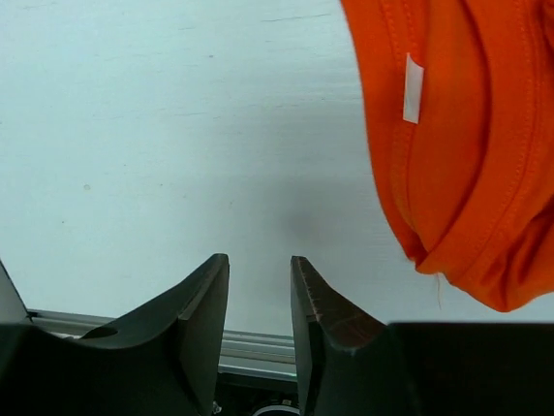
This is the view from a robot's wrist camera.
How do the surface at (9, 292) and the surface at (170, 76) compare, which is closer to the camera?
The surface at (170, 76).
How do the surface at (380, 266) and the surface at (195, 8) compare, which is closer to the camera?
The surface at (195, 8).
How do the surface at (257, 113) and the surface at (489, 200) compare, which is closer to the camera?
The surface at (489, 200).
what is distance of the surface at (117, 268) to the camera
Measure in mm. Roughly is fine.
305 mm.
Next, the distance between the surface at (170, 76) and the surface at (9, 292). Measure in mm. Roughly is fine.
281 mm.
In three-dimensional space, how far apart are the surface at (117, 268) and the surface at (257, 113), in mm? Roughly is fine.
179 mm.
